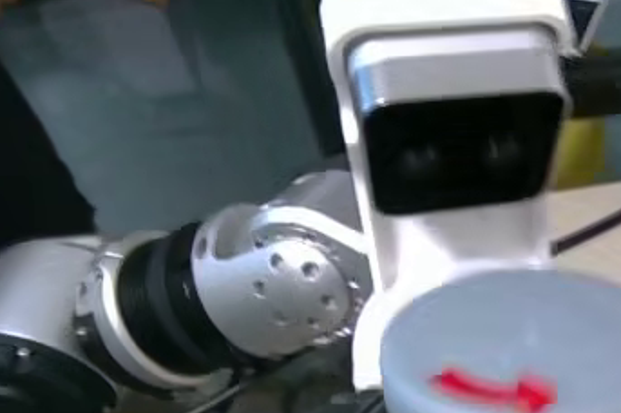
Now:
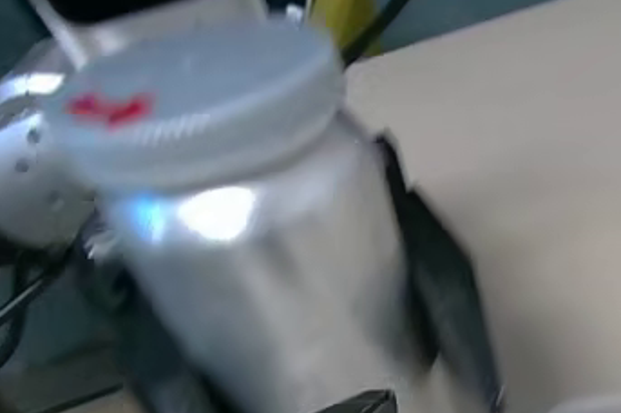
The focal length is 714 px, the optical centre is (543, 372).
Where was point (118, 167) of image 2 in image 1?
moved
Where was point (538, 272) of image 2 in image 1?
out of view
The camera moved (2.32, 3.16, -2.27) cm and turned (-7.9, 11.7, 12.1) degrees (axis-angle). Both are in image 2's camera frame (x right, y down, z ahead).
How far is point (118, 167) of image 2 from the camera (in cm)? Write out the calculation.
In image 1: it moved, so can't triangulate
Depth: about 12.4 cm
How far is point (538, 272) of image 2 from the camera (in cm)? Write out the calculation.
In image 1: out of view, so can't triangulate
Depth: about 39.6 cm
